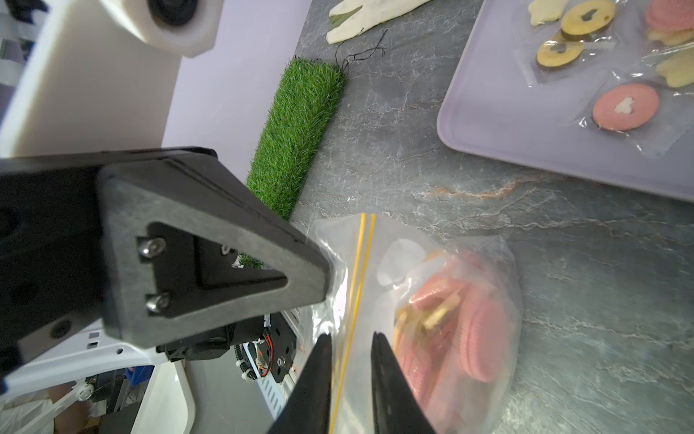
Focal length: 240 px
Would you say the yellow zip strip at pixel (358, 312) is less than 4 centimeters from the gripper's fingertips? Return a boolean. true
